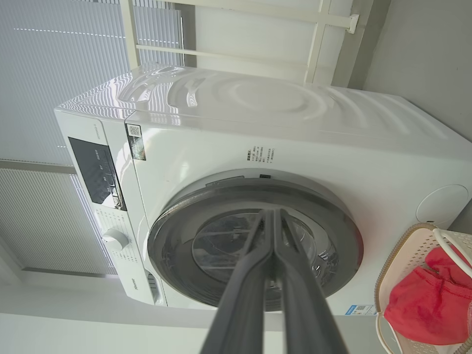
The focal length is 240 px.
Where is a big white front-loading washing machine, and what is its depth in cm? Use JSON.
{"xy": [203, 146], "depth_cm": 41.9}
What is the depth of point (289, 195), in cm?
43.1
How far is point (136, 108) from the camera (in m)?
0.458
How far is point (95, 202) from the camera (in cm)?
49.1
